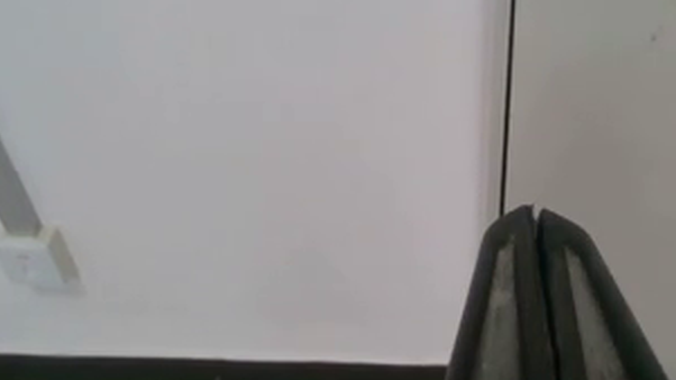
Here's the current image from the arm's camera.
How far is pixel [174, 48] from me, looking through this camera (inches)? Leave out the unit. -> 29.4
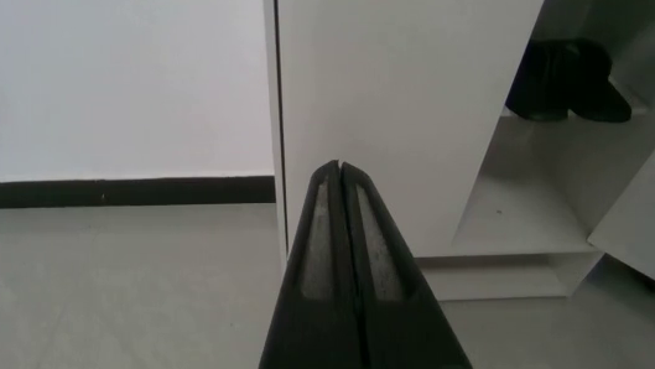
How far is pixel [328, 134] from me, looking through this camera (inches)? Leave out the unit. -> 16.2
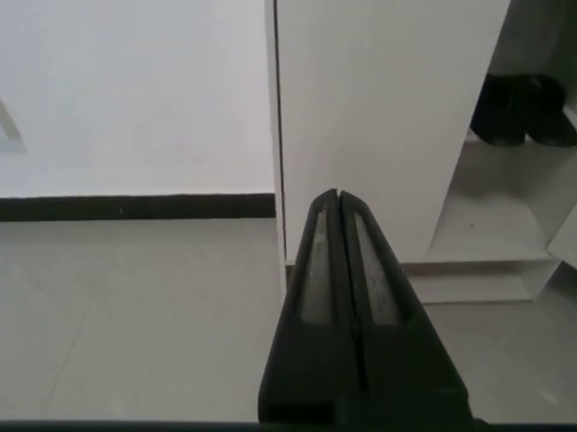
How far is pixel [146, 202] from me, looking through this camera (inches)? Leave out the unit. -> 33.4
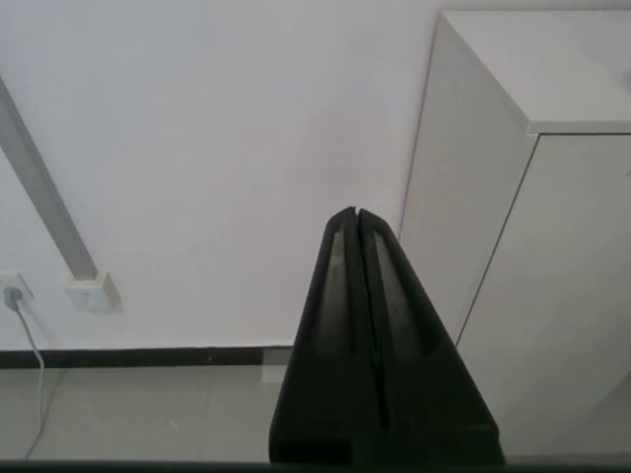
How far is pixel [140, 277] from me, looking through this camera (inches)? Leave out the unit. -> 29.1
